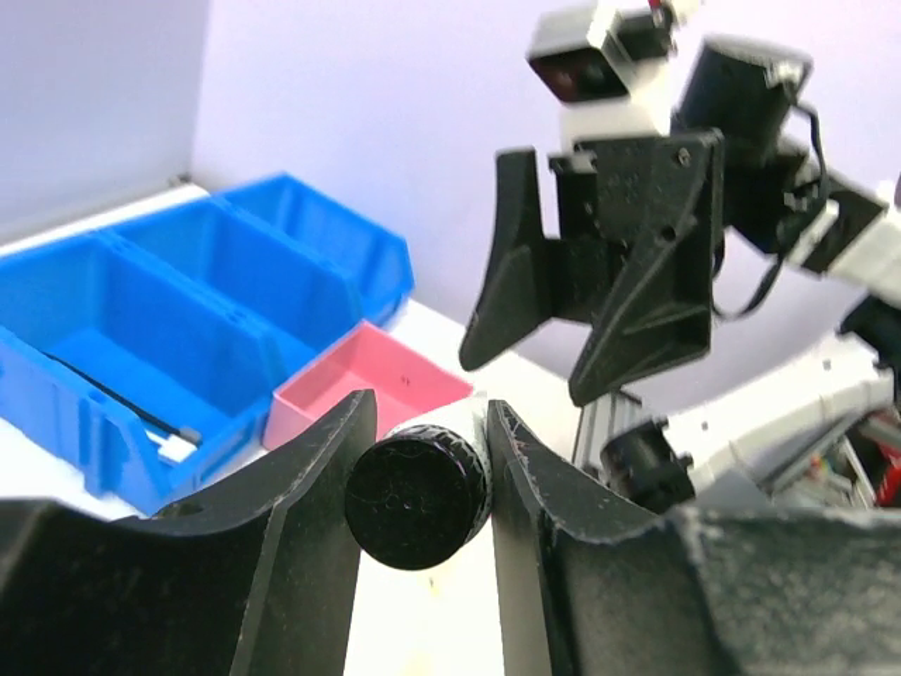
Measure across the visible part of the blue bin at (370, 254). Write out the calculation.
True size ≈ 24.6 cm
Edges: (266, 179), (406, 297)
Apparent size = √((406 − 266)² + (297 − 179)²) = 183 px
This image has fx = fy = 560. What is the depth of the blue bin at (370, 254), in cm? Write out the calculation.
Distance = focal length × true size / apparent size = 560 × 24.6 / 183 = 75.3 cm
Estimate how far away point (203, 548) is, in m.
0.049
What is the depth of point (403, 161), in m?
0.804
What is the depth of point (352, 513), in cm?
10.8
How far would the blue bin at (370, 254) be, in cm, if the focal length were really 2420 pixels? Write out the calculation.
Distance = focal length × true size / apparent size = 2420 × 24.6 / 183 = 325.3 cm
